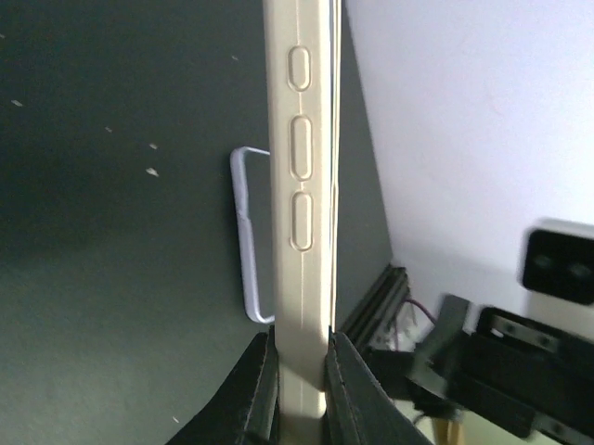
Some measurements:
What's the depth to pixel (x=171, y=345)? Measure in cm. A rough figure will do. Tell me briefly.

The range from the camera to pixel (x=171, y=345) is 24 centimeters.

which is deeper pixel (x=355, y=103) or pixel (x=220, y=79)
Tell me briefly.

Of the two, pixel (x=355, y=103) and pixel (x=220, y=79), the farther is pixel (x=355, y=103).

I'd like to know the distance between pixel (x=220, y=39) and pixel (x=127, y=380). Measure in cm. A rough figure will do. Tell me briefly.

The vector from pixel (x=220, y=39) to pixel (x=127, y=380) has a length of 28 centimeters.

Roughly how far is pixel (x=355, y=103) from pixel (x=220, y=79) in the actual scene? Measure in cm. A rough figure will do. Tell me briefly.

Between pixel (x=355, y=103) and pixel (x=220, y=79), the distance is 35 centimeters.

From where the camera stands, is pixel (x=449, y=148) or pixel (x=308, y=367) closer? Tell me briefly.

In the comparison between pixel (x=449, y=148) and pixel (x=308, y=367), the closer to the camera is pixel (x=308, y=367).

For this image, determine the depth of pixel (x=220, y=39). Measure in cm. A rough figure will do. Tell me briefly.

In camera coordinates, pixel (x=220, y=39) has a depth of 32 centimeters.

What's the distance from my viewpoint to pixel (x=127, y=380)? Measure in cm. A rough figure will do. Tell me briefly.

The range from the camera to pixel (x=127, y=380) is 21 centimeters.

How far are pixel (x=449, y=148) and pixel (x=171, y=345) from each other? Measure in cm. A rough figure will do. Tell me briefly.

Going straight from pixel (x=449, y=148) to pixel (x=171, y=345) covers 61 centimeters.

